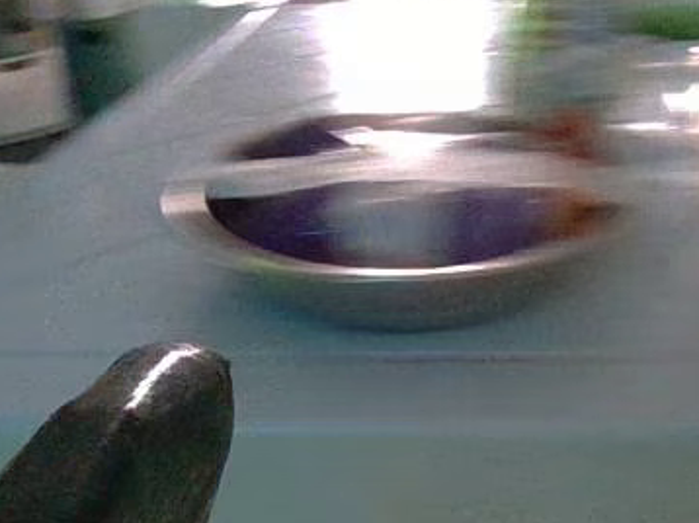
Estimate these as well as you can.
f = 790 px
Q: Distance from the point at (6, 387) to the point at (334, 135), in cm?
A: approx 15.4 cm
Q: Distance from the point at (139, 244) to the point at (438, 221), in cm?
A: approx 13.0 cm
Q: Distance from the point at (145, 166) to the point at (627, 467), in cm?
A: approx 29.7 cm
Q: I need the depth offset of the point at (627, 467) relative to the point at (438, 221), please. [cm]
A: About -6.1 cm.
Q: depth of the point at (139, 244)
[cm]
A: It's about 31.8 cm away.
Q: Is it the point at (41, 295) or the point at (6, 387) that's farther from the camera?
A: The point at (41, 295) is farther.
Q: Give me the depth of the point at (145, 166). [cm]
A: 41.0 cm, roughly.
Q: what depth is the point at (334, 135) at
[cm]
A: Looks like 31.9 cm.
